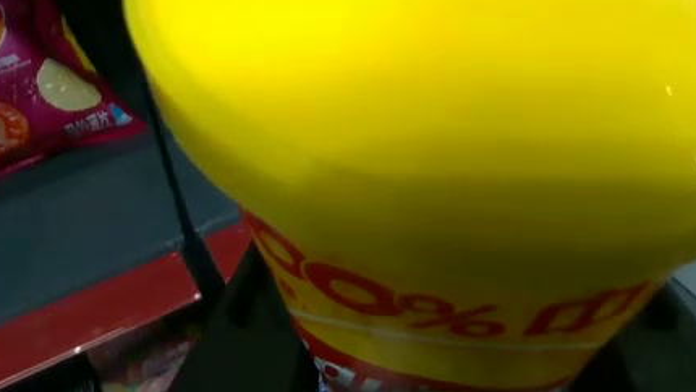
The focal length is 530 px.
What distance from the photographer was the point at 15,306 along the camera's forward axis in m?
0.374

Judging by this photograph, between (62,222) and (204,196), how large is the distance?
11.5cm

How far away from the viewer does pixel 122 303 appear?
0.383 m

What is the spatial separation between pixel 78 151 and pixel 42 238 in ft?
0.375

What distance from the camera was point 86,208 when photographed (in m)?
0.446

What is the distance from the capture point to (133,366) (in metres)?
0.789

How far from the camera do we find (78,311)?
1.239 feet

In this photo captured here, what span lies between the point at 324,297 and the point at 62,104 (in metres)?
0.499

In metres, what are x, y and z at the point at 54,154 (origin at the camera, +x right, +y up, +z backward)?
(-0.270, 0.038, -0.511)

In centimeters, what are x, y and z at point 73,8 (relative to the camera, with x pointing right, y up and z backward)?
(-28.1, 19.3, -56.6)

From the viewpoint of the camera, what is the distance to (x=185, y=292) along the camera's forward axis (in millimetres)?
393

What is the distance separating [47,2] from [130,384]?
20.00 inches

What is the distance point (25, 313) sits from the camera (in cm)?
37.2

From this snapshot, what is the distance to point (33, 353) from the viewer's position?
0.376m
